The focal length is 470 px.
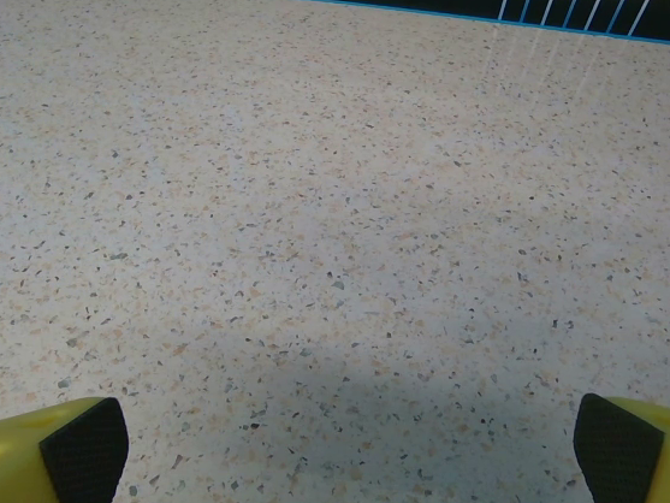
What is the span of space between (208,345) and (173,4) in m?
0.313

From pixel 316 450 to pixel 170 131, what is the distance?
19.8cm

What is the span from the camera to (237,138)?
272 millimetres

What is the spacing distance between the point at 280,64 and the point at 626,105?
0.235 meters

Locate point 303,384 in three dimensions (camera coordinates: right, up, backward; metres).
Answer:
(-0.012, -0.051, -0.181)

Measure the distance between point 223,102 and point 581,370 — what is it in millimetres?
245

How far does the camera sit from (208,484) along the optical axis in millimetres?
158

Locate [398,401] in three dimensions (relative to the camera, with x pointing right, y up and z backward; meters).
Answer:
(0.024, -0.057, -0.178)

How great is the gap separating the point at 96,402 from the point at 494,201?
0.212m

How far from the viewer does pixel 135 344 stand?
0.621ft

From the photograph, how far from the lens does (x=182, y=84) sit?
30.5 cm

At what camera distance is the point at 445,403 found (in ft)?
0.582

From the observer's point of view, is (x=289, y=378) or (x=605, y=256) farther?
(x=605, y=256)

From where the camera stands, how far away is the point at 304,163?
26.0 centimetres

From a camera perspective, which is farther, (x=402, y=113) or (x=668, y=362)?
(x=402, y=113)

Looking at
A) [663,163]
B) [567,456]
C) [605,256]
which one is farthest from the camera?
[663,163]

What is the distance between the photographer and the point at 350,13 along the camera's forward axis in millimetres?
376

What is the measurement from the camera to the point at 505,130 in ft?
0.935

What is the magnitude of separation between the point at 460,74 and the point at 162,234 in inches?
8.95

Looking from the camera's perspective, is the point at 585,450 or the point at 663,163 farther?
the point at 663,163

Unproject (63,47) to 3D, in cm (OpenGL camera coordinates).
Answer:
(-19.2, 14.4, -33.1)

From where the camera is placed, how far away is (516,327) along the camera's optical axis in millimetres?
199

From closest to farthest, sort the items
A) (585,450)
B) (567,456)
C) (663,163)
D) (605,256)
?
(585,450) < (567,456) < (605,256) < (663,163)
